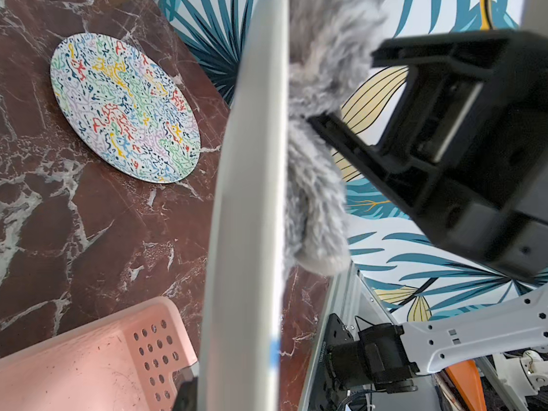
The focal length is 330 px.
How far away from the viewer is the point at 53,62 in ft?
1.271

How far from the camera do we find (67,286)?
0.987 feet

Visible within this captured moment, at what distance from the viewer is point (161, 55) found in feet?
2.020

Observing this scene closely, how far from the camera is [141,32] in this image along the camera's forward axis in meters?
0.596

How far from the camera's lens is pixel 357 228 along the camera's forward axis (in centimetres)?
83.8

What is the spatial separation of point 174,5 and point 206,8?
0.084 metres

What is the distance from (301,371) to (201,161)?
1.203 ft

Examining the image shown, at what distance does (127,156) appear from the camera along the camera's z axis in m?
0.432

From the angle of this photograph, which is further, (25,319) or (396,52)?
(25,319)

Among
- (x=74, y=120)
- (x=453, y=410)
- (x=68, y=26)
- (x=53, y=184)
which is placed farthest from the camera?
(x=453, y=410)

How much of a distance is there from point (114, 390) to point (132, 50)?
0.491 meters

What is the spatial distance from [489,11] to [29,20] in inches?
27.71

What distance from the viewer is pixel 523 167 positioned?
120 millimetres

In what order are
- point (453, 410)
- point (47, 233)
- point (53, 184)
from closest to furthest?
point (47, 233), point (53, 184), point (453, 410)

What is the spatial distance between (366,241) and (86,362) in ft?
2.251

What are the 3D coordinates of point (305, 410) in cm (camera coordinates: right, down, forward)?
(4.2, 28.8, 50.9)

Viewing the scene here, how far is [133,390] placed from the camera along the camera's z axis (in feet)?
1.022

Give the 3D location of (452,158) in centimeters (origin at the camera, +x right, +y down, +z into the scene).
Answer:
(6.3, -1.6, 13.6)

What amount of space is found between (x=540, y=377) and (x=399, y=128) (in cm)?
151.9

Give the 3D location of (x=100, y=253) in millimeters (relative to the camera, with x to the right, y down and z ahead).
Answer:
(-200, 52, 345)

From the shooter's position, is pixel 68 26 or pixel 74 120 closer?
pixel 74 120

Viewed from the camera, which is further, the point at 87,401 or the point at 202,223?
the point at 202,223

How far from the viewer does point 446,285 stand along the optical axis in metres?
0.840
